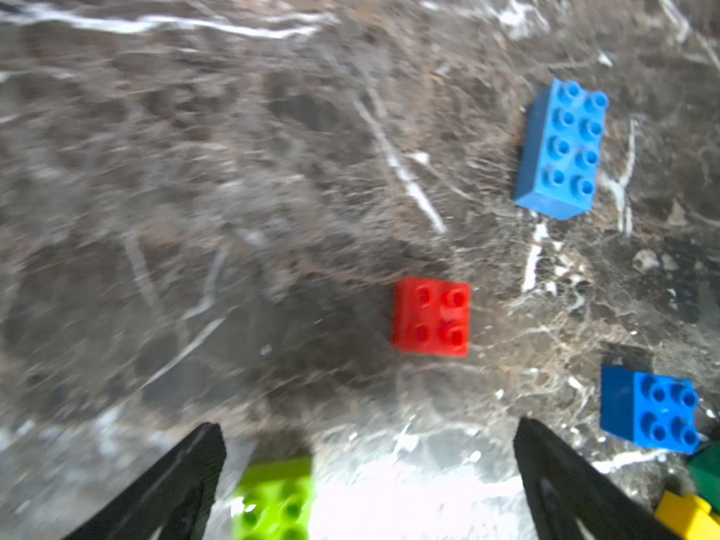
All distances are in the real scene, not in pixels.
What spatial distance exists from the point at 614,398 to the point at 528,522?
7.3cm

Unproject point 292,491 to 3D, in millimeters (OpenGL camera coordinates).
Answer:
(-27, -84, -125)

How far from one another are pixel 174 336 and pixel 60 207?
0.082 meters

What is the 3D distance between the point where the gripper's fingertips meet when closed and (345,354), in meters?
0.057

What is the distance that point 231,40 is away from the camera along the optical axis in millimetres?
167

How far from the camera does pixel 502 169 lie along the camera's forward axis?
0.568 ft

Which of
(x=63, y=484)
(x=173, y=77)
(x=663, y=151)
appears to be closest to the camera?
(x=63, y=484)

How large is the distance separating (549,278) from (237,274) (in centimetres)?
16.7

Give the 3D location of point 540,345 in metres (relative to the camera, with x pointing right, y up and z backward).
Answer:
(0.097, -0.038, -0.163)

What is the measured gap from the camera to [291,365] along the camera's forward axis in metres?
0.149

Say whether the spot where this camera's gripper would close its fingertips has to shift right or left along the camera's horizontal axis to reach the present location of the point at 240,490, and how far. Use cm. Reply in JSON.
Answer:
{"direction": "left", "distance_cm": 4.9}

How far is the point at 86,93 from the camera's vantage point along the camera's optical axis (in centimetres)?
15.6

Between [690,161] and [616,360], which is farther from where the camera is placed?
[690,161]

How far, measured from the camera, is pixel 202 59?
0.538 feet

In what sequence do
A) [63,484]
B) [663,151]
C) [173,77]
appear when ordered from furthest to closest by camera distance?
[663,151] > [173,77] > [63,484]

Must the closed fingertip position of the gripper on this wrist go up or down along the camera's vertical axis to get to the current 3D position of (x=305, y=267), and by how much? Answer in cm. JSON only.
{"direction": "up", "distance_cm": 4.9}

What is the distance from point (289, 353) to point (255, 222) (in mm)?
64

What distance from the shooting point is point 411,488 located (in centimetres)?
14.8

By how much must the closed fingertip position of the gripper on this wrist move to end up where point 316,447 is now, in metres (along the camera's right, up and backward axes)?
(-0.022, -0.030, -0.049)

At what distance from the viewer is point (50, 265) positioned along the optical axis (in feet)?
0.473

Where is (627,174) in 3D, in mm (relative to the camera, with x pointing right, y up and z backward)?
(164, 55, -181)

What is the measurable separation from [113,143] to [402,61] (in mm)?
161

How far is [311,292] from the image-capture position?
0.155 metres

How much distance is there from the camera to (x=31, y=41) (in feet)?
0.513

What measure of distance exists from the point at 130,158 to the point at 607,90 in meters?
0.281
